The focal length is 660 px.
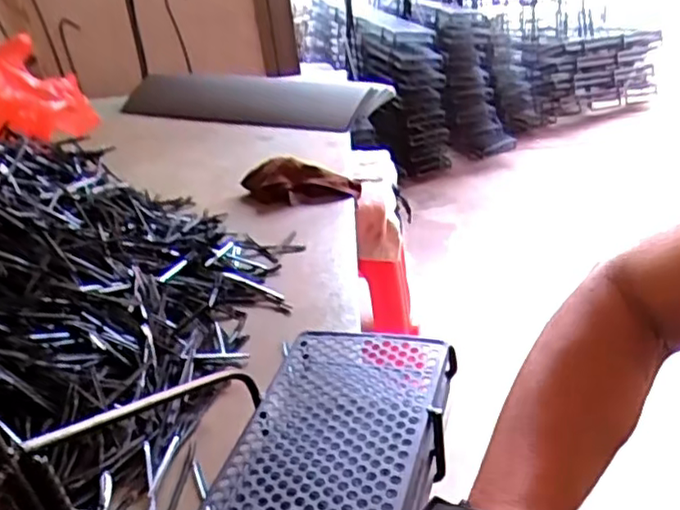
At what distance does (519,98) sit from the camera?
2.239m

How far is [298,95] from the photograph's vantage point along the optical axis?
1415 mm

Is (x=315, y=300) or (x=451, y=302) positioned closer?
(x=315, y=300)

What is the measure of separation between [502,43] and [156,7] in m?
1.129

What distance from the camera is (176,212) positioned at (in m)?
0.992

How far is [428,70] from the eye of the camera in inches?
74.75

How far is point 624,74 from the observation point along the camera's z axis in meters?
2.497

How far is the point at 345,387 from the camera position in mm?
540

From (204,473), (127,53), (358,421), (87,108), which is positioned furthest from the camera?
(127,53)

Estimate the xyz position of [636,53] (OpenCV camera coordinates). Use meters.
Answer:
(1.113, -0.752, 2.503)

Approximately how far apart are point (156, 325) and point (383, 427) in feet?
1.080

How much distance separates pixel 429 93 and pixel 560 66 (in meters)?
0.682

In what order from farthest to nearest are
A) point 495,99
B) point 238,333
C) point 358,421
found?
point 495,99 → point 238,333 → point 358,421

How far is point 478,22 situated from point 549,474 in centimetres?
192.7

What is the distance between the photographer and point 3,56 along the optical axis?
1.172 metres

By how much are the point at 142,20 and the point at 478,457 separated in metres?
1.716

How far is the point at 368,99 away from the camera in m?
1.309

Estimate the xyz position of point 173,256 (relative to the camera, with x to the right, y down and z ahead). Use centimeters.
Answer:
(-21.7, 0.2, 85.2)

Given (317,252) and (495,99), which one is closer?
(317,252)

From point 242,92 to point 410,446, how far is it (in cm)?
114.2

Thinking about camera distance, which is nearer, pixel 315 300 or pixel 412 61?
pixel 315 300

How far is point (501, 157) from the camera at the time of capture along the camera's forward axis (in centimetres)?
220.1

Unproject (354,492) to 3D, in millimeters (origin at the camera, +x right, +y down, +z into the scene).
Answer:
(10, 166, 451)
